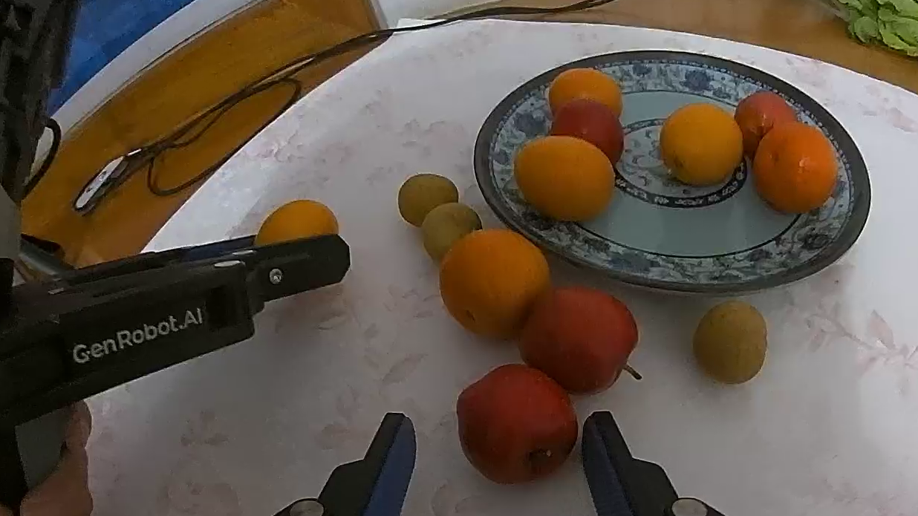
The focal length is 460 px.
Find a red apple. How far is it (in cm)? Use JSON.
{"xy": [517, 422], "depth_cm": 10.9}
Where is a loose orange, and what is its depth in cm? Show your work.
Location: (495, 280)
Edge pixels: (461, 326), (519, 235)
Apparent size = √((519 - 461)² + (326 - 235)²) = 108 px
True size ≈ 3.3 cm
Distance = focal length · true size / apparent size = 460 · 3.3 / 108 = 14.1 cm
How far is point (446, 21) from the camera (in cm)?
37.8
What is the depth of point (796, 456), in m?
0.110
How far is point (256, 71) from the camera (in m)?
0.417
